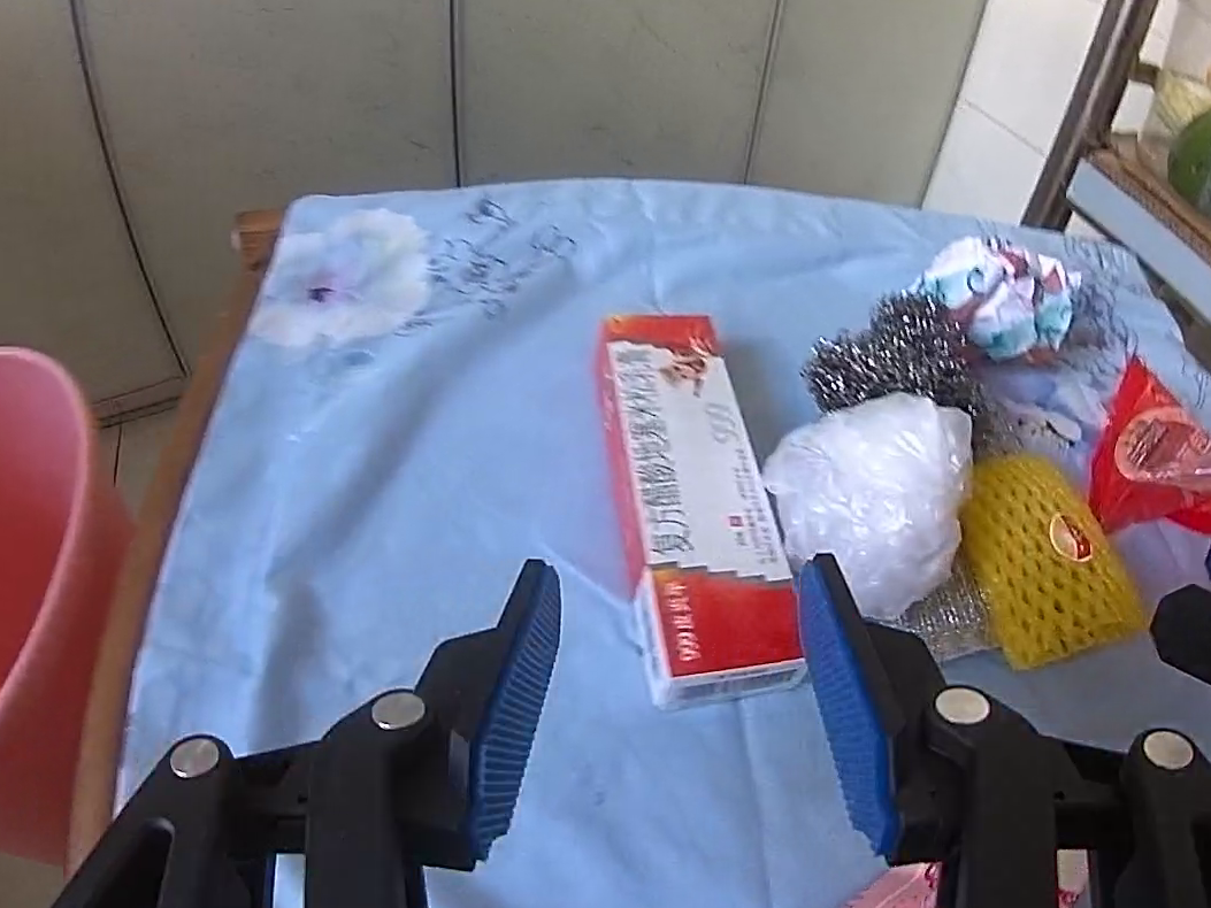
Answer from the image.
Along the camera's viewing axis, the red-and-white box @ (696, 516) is 8 in out.
